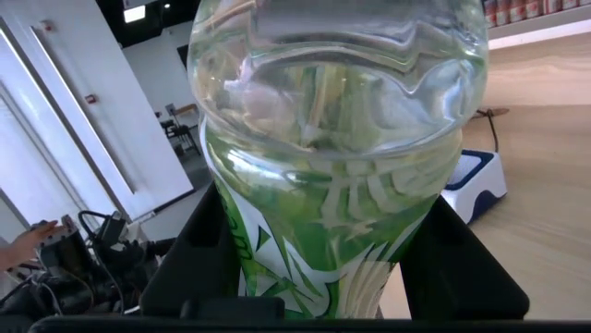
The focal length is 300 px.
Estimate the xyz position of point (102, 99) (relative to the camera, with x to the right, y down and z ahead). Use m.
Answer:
(-1.889, -0.662, 2.945)

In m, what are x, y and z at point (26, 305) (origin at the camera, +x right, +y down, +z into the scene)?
(-0.361, 0.187, 0.405)

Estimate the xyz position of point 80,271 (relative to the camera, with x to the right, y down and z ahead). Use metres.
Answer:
(-0.298, 0.146, 0.418)

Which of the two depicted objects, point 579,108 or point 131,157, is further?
point 131,157

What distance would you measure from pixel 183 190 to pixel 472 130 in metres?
3.271

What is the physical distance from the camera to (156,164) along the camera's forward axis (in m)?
3.276

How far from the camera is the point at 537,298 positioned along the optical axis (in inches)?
11.76

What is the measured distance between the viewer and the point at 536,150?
1.677ft

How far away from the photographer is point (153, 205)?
10.939 feet

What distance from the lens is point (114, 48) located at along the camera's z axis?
293.2 cm

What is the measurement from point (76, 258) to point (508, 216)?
59.5 centimetres

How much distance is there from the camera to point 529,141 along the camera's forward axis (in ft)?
1.776

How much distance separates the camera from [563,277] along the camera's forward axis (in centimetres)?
30.7

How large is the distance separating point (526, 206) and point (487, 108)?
41.2 centimetres

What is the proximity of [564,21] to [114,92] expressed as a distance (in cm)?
338.2

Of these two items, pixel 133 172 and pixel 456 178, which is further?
pixel 133 172

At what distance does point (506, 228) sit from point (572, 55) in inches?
16.91

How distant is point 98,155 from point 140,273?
10.068 feet

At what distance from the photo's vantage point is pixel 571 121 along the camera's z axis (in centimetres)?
54.9

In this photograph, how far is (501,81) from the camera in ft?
2.327

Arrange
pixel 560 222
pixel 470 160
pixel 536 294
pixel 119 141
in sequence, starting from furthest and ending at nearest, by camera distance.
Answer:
pixel 119 141 → pixel 470 160 → pixel 560 222 → pixel 536 294

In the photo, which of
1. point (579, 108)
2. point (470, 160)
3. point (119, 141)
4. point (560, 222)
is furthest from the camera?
point (119, 141)

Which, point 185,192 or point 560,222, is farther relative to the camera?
point 185,192
